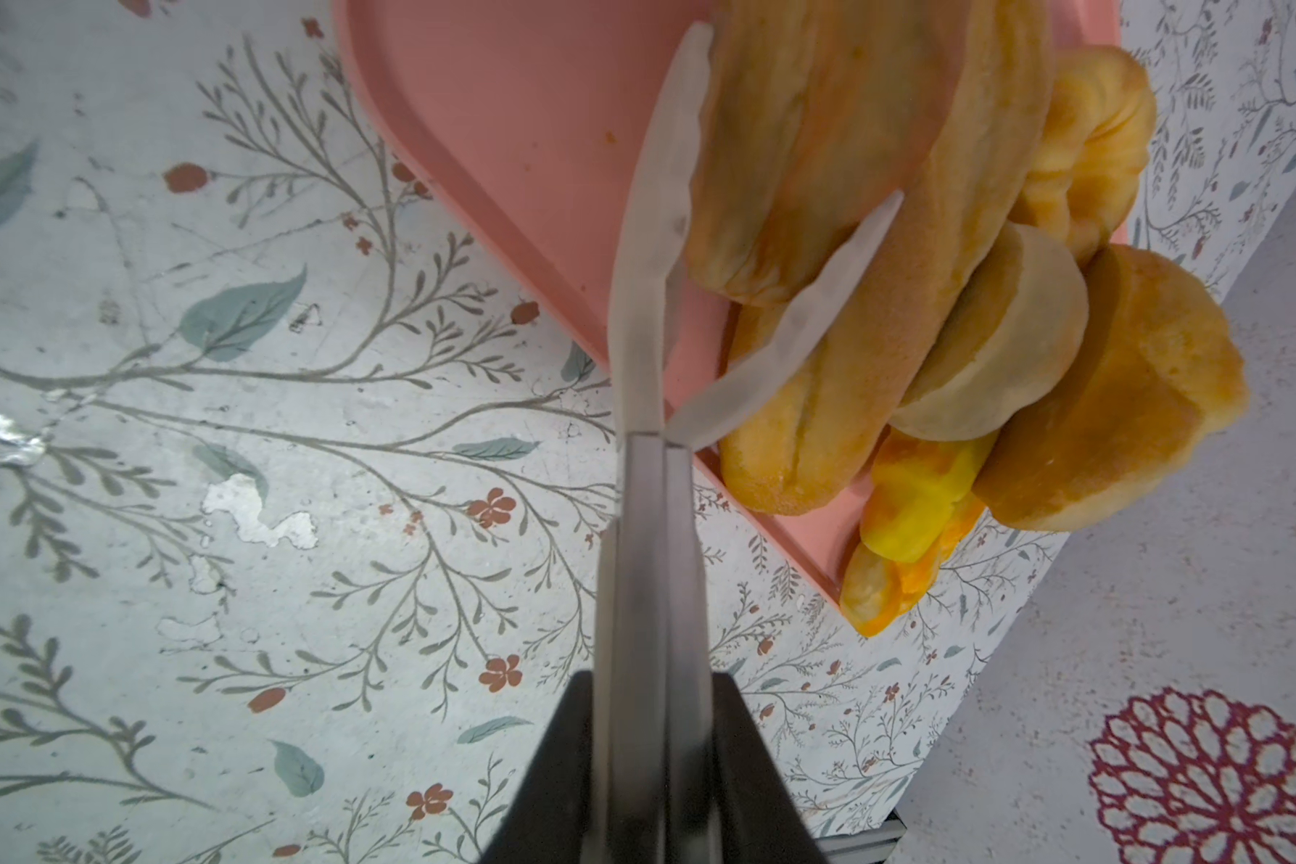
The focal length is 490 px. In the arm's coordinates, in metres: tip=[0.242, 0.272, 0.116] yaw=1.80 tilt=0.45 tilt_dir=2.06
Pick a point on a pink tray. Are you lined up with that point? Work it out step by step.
Pink tray: at (506, 92)
Where the gripper would land: (531, 477)
Gap right in the picture ≈ 0.001 m
Gap up in the picture ≈ 0.113 m
Picture right, in the arm's axes = (cos(yaw), sin(yaw)) = (cos(1.80), sin(1.80)) = (-0.227, 0.974)
Picture up, in the arm's axes = (-sin(yaw), cos(yaw)) = (-0.974, -0.227)
Move = gap right × picture right + gap up × picture up = 0.001 × (-0.227, 0.974) + 0.113 × (-0.974, -0.227) = (-0.110, -0.025) m
New position = tip + move = (0.242, 0.272) + (-0.110, -0.025) = (0.132, 0.247) m
Distance to move = √((-0.110)² + (-0.025)²) = 0.113 m
Lined up (within 0.02 m)? 0.113 ≥ 0.02, so no
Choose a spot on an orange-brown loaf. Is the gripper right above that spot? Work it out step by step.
Orange-brown loaf: at (796, 455)
Where the gripper would land: (531, 477)
Gap right in the picture ≈ 0.087 m
Gap up in the picture ≈ 0.008 m
Picture right, in the arm's axes = (cos(yaw), sin(yaw)) = (cos(1.80), sin(1.80)) = (-0.227, 0.974)
Picture up, in the arm's axes = (-sin(yaw), cos(yaw)) = (-0.974, -0.227)
Move = gap right × picture right + gap up × picture up = 0.087 × (-0.227, 0.974) + 0.008 × (-0.974, -0.227) = (-0.028, 0.083) m
New position = tip + move = (0.242, 0.272) + (-0.028, 0.083) = (0.214, 0.355) m
Distance to move = √((-0.028)² + 0.083²) = 0.088 m
Lined up (within 0.02 m)? 0.088 ≥ 0.02, so no
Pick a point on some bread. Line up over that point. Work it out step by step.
Bread: at (1149, 391)
Where the gripper would land: (531, 477)
Gap right in the picture ≈ 0.205 m
Gap up in the picture ≈ 0.030 m
Picture right, in the arm's axes = (cos(yaw), sin(yaw)) = (cos(1.80), sin(1.80)) = (-0.227, 0.974)
Picture up, in the arm's axes = (-sin(yaw), cos(yaw)) = (-0.974, -0.227)
Move = gap right × picture right + gap up × picture up = 0.205 × (-0.227, 0.974) + 0.030 × (-0.974, -0.227) = (-0.076, 0.193) m
New position = tip + move = (0.242, 0.272) + (-0.076, 0.193) = (0.166, 0.465) m
Distance to move = √((-0.076)² + 0.193²) = 0.207 m
Already lined up (within 0.02 m)? 0.207 ≥ 0.02, so no
